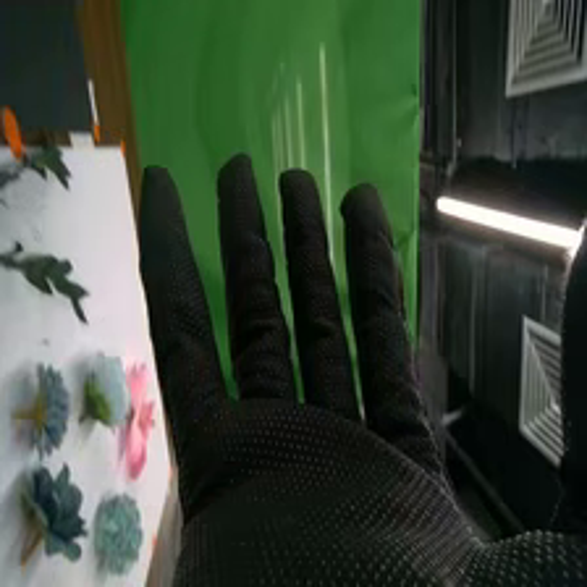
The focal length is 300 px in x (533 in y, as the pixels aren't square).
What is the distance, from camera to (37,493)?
22.1cm

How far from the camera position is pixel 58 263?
270 millimetres

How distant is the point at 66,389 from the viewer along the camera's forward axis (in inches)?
10.30

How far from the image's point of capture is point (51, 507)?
22.8 cm

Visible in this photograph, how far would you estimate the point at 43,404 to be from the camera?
235 mm

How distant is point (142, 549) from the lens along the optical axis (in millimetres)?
378

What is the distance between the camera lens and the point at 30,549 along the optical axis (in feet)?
0.705

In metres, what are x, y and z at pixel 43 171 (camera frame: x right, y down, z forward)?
(-0.227, -0.060, 0.263)

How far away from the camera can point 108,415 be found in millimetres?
306

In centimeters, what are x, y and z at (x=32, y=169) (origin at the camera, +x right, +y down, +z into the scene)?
(-22.5, -5.9, 25.1)

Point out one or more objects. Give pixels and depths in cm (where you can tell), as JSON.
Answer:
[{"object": "green-centred succulent", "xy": [103, 391]}, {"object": "darker blue-green succulent", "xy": [51, 512], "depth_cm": 22.8}, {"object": "pink flower", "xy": [137, 438]}, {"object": "dark leafy sprig", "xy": [51, 273], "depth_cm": 25.8}, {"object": "pale blue-green succulent", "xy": [119, 530]}]
